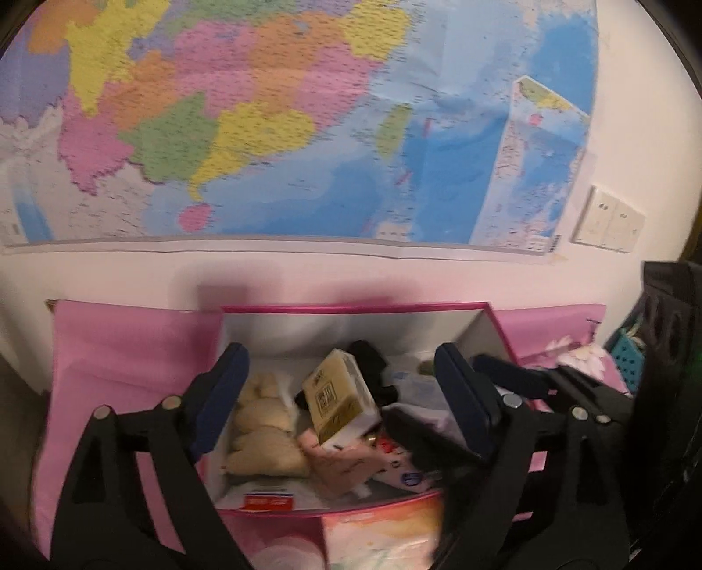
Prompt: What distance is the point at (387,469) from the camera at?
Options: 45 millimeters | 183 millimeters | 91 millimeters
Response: 183 millimeters

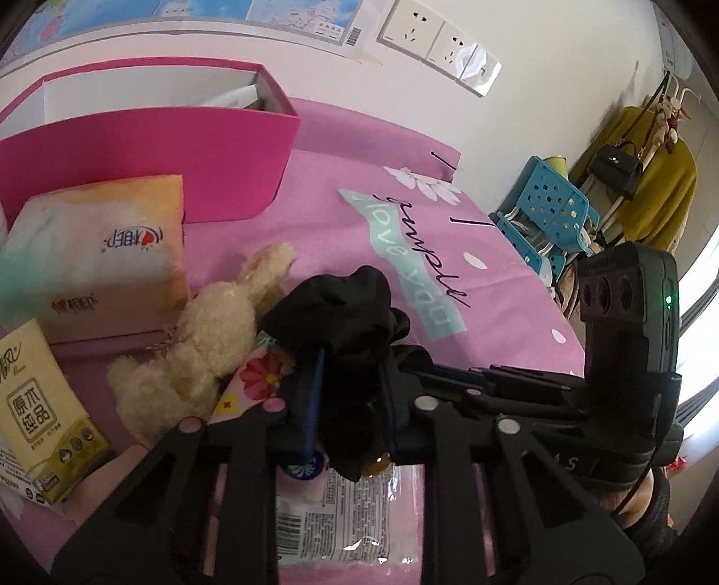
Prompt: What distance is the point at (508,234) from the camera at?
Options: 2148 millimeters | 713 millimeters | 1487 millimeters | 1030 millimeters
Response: 713 millimeters

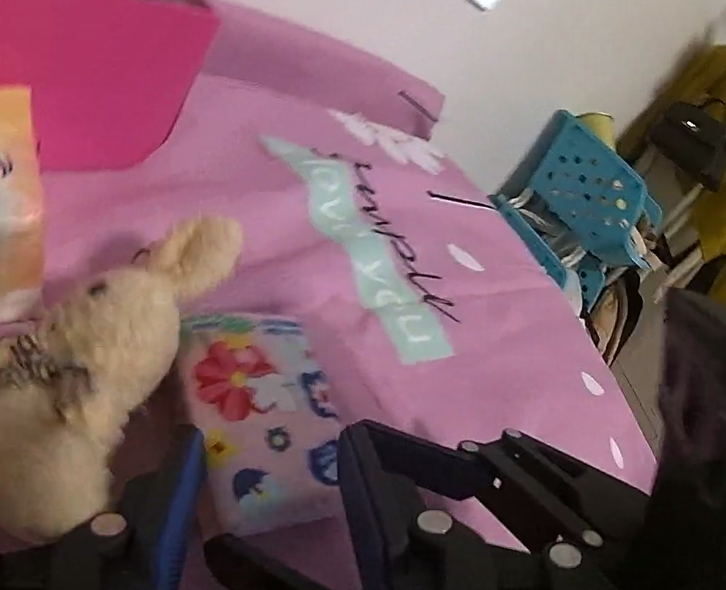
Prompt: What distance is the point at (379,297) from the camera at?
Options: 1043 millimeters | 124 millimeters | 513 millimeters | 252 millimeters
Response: 252 millimeters

